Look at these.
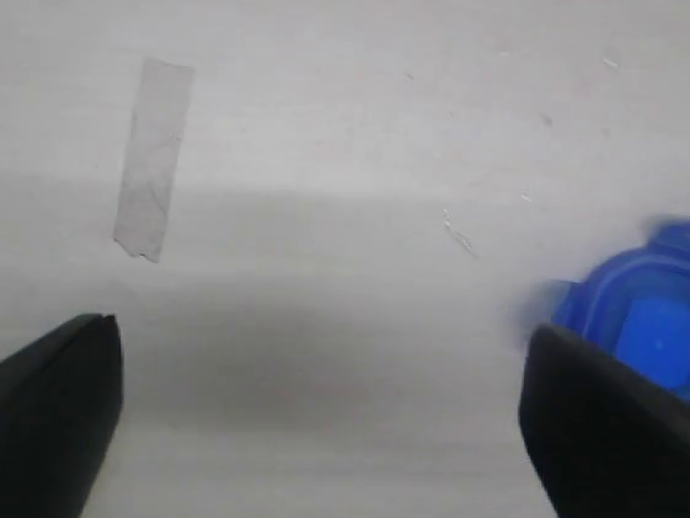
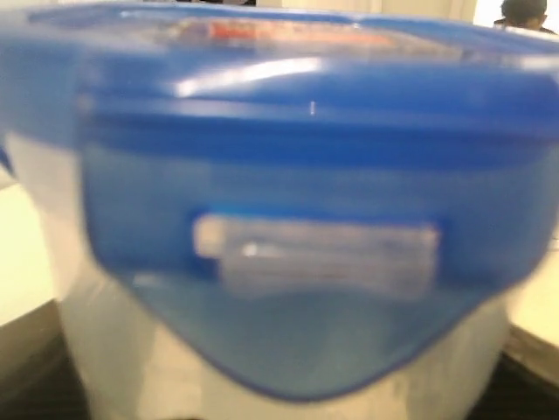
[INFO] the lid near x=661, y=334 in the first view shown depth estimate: 271 millimetres
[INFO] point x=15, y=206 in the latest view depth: 469 millimetres
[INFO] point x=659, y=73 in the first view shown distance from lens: 263 millimetres
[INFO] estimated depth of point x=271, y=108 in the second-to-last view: 245 millimetres
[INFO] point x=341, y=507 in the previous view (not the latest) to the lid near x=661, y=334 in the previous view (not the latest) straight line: 157 millimetres
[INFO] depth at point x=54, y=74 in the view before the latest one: 234 millimetres
